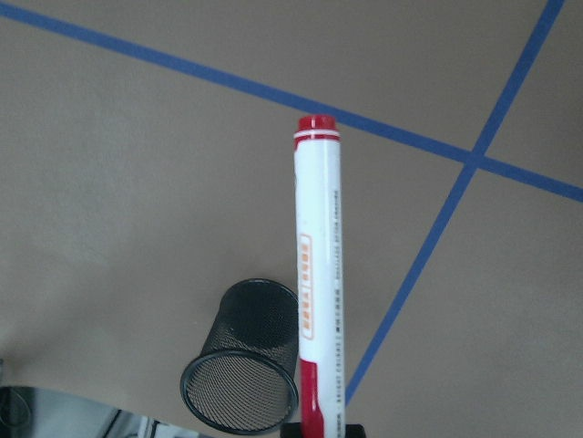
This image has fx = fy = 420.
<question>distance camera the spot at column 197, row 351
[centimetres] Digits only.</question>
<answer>45.6</answer>
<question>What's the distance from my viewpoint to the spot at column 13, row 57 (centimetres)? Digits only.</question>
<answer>33.5</answer>
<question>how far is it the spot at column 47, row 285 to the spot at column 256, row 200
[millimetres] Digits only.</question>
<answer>248</answer>
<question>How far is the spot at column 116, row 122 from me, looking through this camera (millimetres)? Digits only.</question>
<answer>350</answer>
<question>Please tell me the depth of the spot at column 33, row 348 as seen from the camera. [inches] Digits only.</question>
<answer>19.0</answer>
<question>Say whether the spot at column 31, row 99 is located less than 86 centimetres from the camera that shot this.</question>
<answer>Yes</answer>
